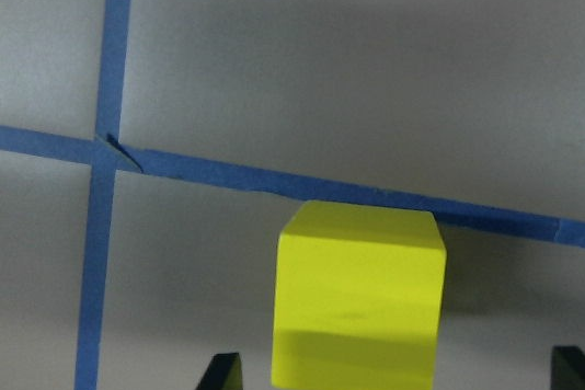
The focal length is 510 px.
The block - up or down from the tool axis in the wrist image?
up
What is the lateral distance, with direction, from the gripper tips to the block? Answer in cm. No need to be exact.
1 cm left
